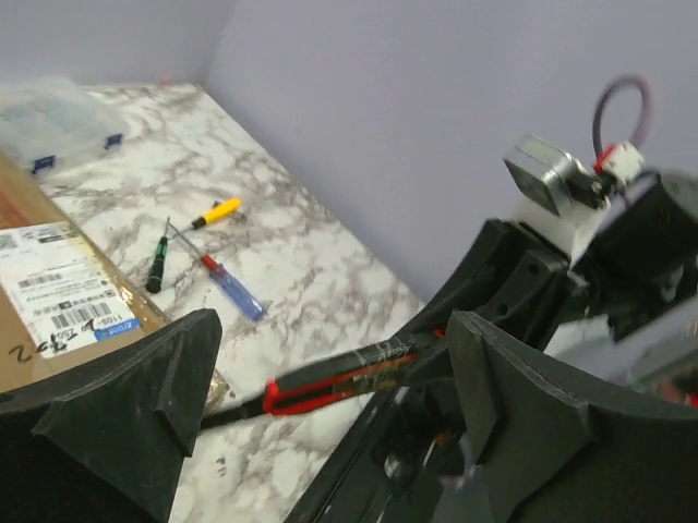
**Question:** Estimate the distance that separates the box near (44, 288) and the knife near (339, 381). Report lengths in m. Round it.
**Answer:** approx 0.26m

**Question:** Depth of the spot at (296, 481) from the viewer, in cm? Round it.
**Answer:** Depth: 49cm.

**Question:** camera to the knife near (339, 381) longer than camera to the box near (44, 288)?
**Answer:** no

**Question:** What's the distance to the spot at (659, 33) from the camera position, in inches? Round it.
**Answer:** Around 23in.

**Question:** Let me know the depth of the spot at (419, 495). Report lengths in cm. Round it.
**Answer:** Maybe 57cm.

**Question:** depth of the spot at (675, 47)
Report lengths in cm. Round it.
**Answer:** Approximately 57cm.

